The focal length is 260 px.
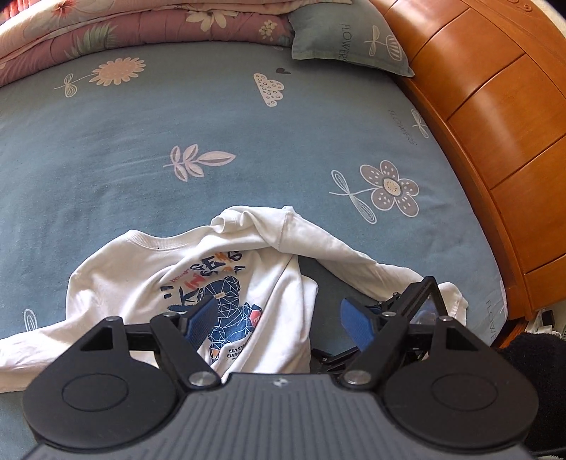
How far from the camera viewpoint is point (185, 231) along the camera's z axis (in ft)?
1.258

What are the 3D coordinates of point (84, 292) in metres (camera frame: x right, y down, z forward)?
(-0.279, 0.076, 0.293)

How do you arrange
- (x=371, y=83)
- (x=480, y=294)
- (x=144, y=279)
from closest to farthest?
1. (x=144, y=279)
2. (x=480, y=294)
3. (x=371, y=83)

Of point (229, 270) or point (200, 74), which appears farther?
point (200, 74)

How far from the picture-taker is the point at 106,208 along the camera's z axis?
0.358m

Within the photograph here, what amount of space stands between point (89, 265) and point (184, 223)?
16.2 cm

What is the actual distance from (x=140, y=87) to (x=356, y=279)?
60.5 centimetres

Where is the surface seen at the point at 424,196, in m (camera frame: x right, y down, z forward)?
(0.347, -0.101, 0.563)

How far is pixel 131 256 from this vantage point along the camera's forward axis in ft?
1.056

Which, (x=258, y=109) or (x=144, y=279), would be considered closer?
(x=144, y=279)

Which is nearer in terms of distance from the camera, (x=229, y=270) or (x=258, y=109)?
(x=229, y=270)

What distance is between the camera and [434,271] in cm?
48.4

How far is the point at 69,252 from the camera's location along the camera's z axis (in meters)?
0.312

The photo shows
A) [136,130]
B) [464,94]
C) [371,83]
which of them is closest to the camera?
[136,130]

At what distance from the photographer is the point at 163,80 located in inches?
19.40

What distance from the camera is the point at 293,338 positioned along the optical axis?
0.321 metres

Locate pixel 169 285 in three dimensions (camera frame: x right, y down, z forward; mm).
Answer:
(-151, 64, 333)

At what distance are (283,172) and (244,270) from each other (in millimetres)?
202

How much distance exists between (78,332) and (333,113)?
0.678m

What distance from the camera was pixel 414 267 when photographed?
0.472 m

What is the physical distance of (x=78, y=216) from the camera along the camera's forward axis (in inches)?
13.24

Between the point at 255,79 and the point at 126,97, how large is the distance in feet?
1.025

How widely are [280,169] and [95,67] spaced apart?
59.3 centimetres
